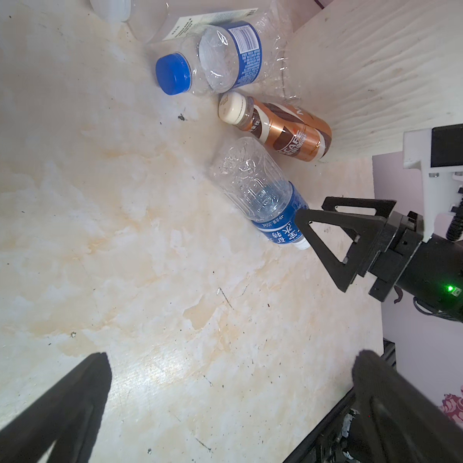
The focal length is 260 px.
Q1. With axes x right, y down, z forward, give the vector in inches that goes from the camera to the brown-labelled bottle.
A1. 3.1, -4.0, 12.7

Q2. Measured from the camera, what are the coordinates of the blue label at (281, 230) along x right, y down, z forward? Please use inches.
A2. 2.4, 0.4, 12.3

